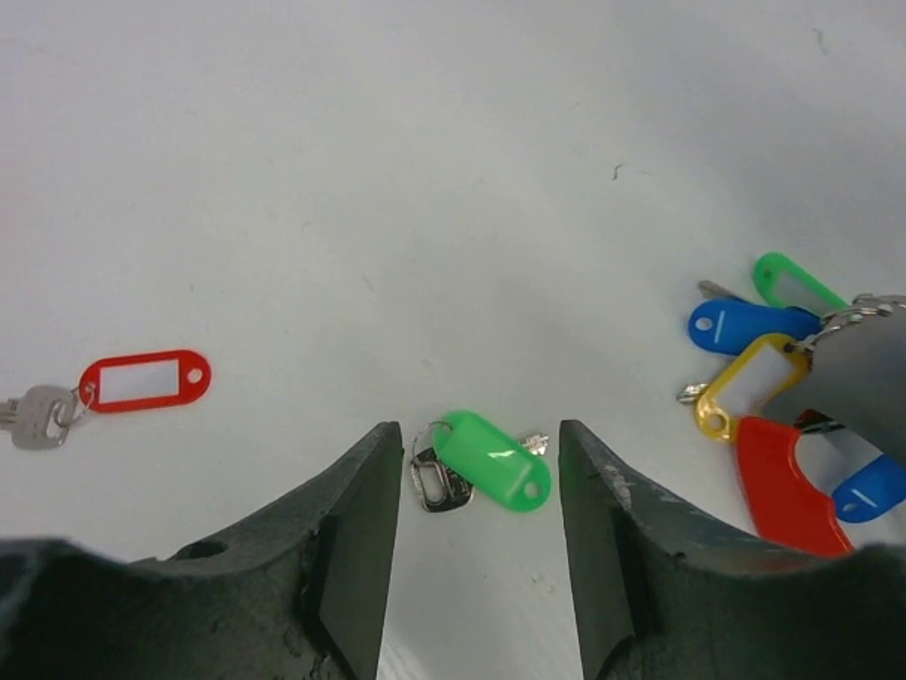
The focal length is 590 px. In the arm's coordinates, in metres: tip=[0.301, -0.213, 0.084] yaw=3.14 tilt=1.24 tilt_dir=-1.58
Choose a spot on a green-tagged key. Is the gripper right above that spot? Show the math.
Green-tagged key: pixel (480, 452)
Going straight down, the gripper lands at: (478, 475)
Gap right in the picture ≈ 0.001 m
Gap up in the picture ≈ 0.008 m
Picture right, in the arm's axes = (cos(yaw), sin(yaw)) = (cos(3.14), sin(3.14)) = (-1.000, 0.002)
Picture up, in the arm's axes = (-sin(yaw), cos(yaw)) = (-0.002, -1.000)
Move = gap right · picture right + gap up · picture up = 0.001 · (-1.000, 0.002) + 0.008 · (-0.002, -1.000) = (-0.001, -0.008) m
Target = tip + move = (0.301, -0.213) + (-0.001, -0.008) = (0.300, -0.221) m
Distance to move = √((-0.001)² + (-0.008)²) = 0.008 m
Lined up (within 0.02 m)? 0.008 < 0.02, so yes
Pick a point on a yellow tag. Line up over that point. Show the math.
Yellow tag: pixel (766, 369)
Going straight down, the gripper lands at: (478, 475)
Gap right in the picture ≈ 0.110 m
Gap up in the picture ≈ 0.038 m
Picture right, in the arm's axes = (cos(yaw), sin(yaw)) = (cos(3.14), sin(3.14)) = (-1.000, 0.002)
Picture up, in the arm's axes = (-sin(yaw), cos(yaw)) = (-0.002, -1.000)
Move = gap right · picture right + gap up · picture up = 0.110 · (-1.000, 0.002) + 0.038 · (-0.002, -1.000) = (-0.110, -0.038) m
Target = tip + move = (0.301, -0.213) + (-0.110, -0.038) = (0.191, -0.251) m
Distance to move = √((-0.110)² + (-0.038)²) = 0.116 m
Lined up to begin with (within 0.02 m)? 0.116 ≥ 0.02, so no
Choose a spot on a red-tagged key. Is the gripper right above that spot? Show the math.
Red-tagged key: pixel (160, 380)
Going straight down, the gripper lands at: (478, 475)
Gap right in the picture ≈ -0.124 m
Gap up in the picture ≈ 0.038 m
Picture right, in the arm's axes = (cos(yaw), sin(yaw)) = (cos(3.14), sin(3.14)) = (-1.000, 0.002)
Picture up, in the arm's axes = (-sin(yaw), cos(yaw)) = (-0.002, -1.000)
Move = gap right · picture right + gap up · picture up = -0.124 · (-1.000, 0.002) + 0.038 · (-0.002, -1.000) = (0.124, -0.038) m
Target = tip + move = (0.301, -0.213) + (0.124, -0.038) = (0.425, -0.251) m
Distance to move = √(0.124² + (-0.038)²) = 0.130 m
Lined up (within 0.02 m)? 0.130 ≥ 0.02, so no
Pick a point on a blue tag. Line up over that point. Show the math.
Blue tag: pixel (882, 484)
Going straight down, the gripper lands at: (478, 475)
Gap right in the picture ≈ 0.139 m
Gap up in the picture ≈ -0.007 m
Picture right, in the arm's axes = (cos(yaw), sin(yaw)) = (cos(3.14), sin(3.14)) = (-1.000, 0.002)
Picture up, in the arm's axes = (-sin(yaw), cos(yaw)) = (-0.002, -1.000)
Move = gap right · picture right + gap up · picture up = 0.139 · (-1.000, 0.002) + (-0.007) · (-0.002, -1.000) = (-0.139, 0.007) m
Target = tip + move = (0.301, -0.213) + (-0.139, 0.007) = (0.162, -0.206) m
Distance to move = √((-0.139)² + 0.007²) = 0.139 m
Lined up to begin with (within 0.02 m)? 0.139 ≥ 0.02, so no
